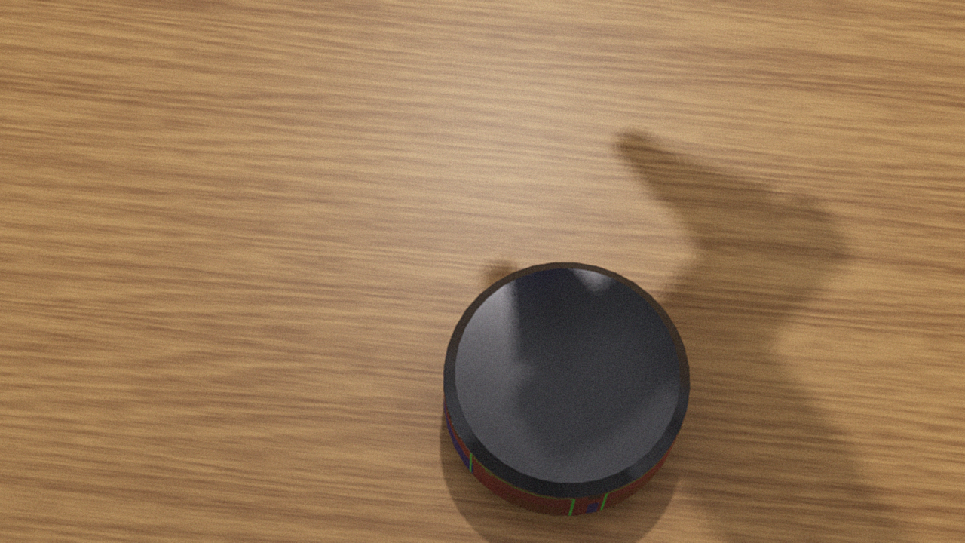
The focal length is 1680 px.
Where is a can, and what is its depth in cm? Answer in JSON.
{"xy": [565, 388], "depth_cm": 57.4}
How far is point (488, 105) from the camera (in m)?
0.651
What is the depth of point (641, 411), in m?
0.571
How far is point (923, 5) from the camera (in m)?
0.670
